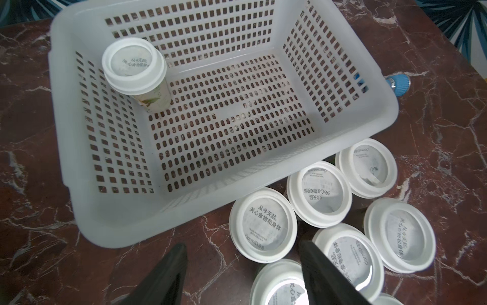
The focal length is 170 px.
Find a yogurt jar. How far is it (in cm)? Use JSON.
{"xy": [262, 224], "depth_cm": 18.5}
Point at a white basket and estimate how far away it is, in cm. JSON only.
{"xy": [274, 103], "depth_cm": 30.5}
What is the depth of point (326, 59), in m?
0.262
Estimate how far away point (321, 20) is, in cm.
25.5
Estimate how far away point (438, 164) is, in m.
0.309
